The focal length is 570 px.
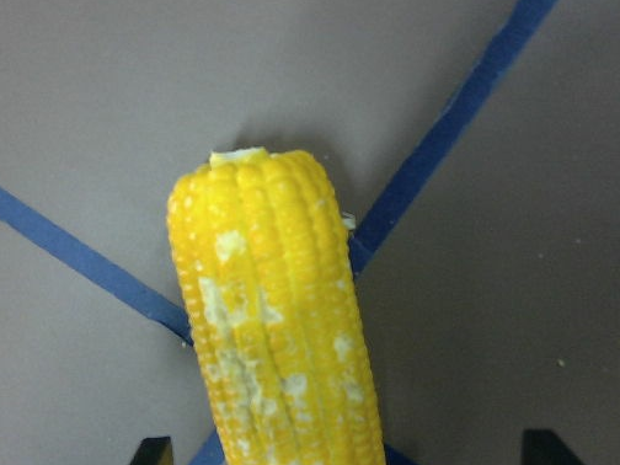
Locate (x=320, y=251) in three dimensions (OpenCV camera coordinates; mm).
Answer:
(3, 5, 151)

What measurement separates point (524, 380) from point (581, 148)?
8.2cm

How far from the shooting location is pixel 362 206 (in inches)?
7.59

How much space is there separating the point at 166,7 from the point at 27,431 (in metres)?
0.16

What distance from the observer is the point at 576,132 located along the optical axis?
18.7 centimetres

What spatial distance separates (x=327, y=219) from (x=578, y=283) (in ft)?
0.32

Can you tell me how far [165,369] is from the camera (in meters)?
0.20

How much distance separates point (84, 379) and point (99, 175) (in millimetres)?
75

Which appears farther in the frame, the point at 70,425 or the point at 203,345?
the point at 70,425

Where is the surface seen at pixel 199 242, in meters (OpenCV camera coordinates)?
(-0.029, 0.003, 0.148)

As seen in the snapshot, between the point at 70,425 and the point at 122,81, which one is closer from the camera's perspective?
the point at 122,81

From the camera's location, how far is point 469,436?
0.673ft

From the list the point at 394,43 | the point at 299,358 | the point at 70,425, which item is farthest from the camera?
the point at 70,425

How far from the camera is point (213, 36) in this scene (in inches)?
7.27

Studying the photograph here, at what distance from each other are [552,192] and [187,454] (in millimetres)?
159

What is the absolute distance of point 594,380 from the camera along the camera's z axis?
20.1 cm

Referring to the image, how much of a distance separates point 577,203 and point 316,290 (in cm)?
9.9

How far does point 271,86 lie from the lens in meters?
0.19

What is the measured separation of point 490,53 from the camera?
184mm

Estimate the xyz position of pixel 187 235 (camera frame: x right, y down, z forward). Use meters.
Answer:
(-0.032, 0.001, 0.150)

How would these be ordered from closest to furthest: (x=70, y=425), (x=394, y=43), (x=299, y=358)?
(x=299, y=358) → (x=394, y=43) → (x=70, y=425)

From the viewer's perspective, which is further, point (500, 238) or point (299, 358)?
point (500, 238)

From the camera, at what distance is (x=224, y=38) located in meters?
0.18
